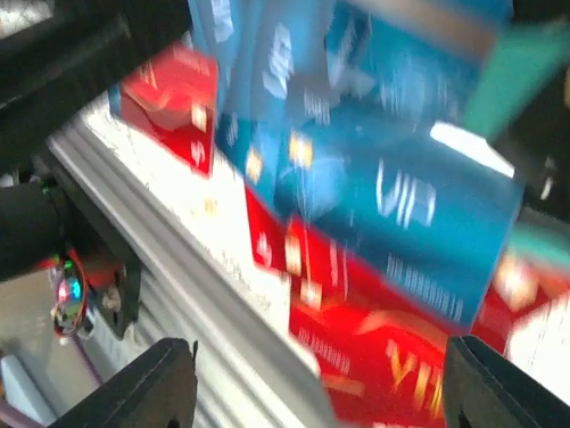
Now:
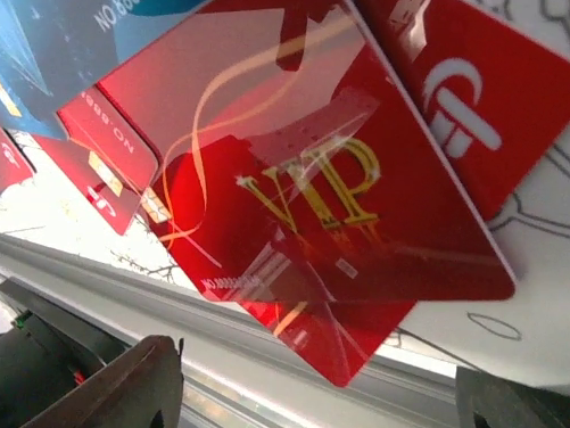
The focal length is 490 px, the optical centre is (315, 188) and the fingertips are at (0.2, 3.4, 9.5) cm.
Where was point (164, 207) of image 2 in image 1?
[318, 299]
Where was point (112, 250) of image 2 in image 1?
[224, 254]
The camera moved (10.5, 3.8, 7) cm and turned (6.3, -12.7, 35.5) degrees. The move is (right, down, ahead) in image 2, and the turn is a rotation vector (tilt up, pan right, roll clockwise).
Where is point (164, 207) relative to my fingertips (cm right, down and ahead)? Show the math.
In image 1: (318, 299)
Lens distortion: small
With the camera's turn undone = (318, 299) rotated by (-6.3, 12.7, -35.5) degrees = (510, 301)
Disparity in x = 510 - 164 = 346 px
Pixels from centre = 510 - 315 = 195 px
Depth = (focal length × move right - pixels from centre × move ahead) / disparity = (490 × 10.5 - 195 × 7) / 346 = (5145 - 1365) / 346 = 3780 / 346 = 10.9 cm
Right of the camera = (x - centre x) × depth / focal length = (164 - 315) × 10.9 / 490 = -3.4 cm
Down from the camera = (y - centre y) × depth / focal length = (207 - 188) × 10.9 / 490 = 0.4 cm
From the fingertips = (right, down, depth) - fingertips = (-3.4, 0.4, 10.9) - (0.2, 3.4, 9.5) = (-3.6, -3.0, 1.4) cm
Between the fingers? no
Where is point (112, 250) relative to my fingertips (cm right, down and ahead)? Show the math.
In image 1: (224, 254)
Lens distortion: small
With the camera's turn undone = (224, 254) rotated by (-6.3, 12.7, -35.5) degrees = (399, 315)
Disparity in x = 399 - 112 = 287 px
Pixels from centre = 399 - 315 = 84 px
Depth = (focal length × move right - pixels from centre × move ahead) / disparity = (490 × 10.5 - 84 × 7) / 287 = (5145 - 588) / 287 = 4557 / 287 = 15.9 cm
Right of the camera = (x - centre x) × depth / focal length = (112 - 315) × 15.9 / 490 = -6.6 cm
Down from the camera = (y - centre y) × depth / focal length = (250 - 188) × 15.9 / 490 = 2.0 cm
From the fingertips = (right, down, depth) - fingertips = (-6.6, 2.0, 15.9) - (0.2, 3.4, 9.5) = (-6.8, -1.4, 6.4) cm
Between the fingers? no
